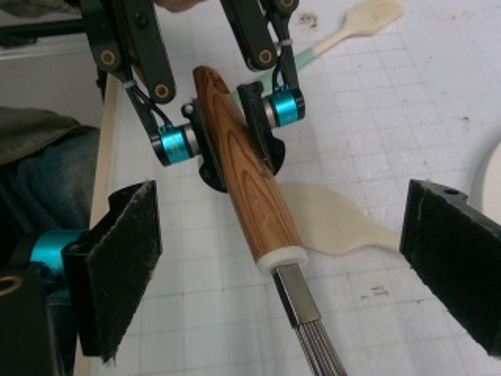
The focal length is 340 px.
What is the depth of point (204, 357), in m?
0.180
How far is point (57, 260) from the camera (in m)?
0.070
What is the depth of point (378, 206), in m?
0.215
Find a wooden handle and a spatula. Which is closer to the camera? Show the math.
Wooden handle: pixel (259, 201), depth ~ 12.9 cm
Spatula: pixel (337, 227), depth ~ 20.2 cm
Comparison: 12.9 < 20.2
Answer: wooden handle
